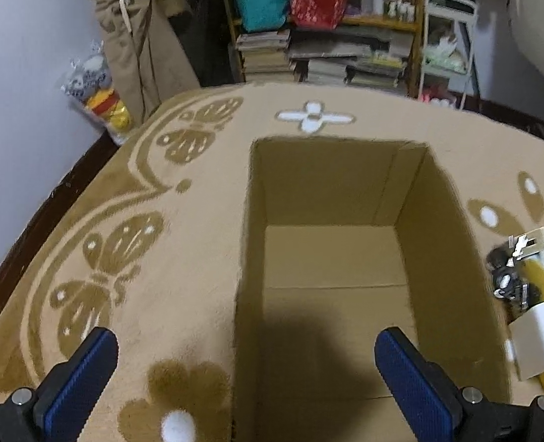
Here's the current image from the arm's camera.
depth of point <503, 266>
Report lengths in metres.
0.250

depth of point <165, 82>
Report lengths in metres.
1.042

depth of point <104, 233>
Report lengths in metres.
0.347

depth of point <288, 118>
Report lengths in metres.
0.445

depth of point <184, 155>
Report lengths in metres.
0.427

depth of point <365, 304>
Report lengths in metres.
0.253

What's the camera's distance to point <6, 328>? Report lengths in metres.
0.262

